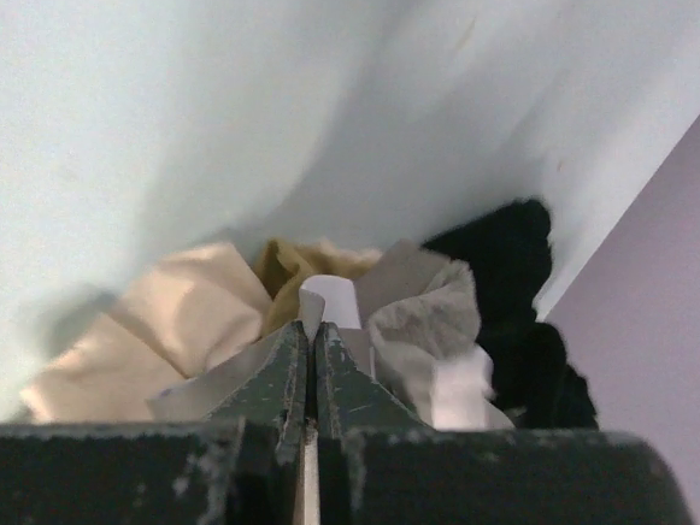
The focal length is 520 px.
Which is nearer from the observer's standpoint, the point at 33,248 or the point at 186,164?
the point at 33,248

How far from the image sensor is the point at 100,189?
0.20 m

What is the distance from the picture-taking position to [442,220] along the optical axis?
31.5cm

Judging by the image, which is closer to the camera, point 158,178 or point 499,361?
point 158,178

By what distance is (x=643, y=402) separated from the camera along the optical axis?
1.413 feet

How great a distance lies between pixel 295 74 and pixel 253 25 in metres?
0.03

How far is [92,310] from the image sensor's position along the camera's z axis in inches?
8.37

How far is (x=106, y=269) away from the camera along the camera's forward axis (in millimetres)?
209

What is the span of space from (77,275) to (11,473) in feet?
0.64

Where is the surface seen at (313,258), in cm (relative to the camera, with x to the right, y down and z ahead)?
(-1.8, -0.2, 25.6)

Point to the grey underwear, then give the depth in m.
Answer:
(419, 306), 0.254 m

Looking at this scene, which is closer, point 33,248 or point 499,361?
point 33,248

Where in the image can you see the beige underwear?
[163,318]

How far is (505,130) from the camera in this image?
0.31 m

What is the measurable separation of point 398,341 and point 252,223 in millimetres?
87

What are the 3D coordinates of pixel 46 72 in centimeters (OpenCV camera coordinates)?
(-10.3, -6.5, 16.9)

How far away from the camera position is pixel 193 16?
18.9 cm

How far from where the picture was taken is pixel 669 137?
0.42m

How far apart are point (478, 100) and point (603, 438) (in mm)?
279
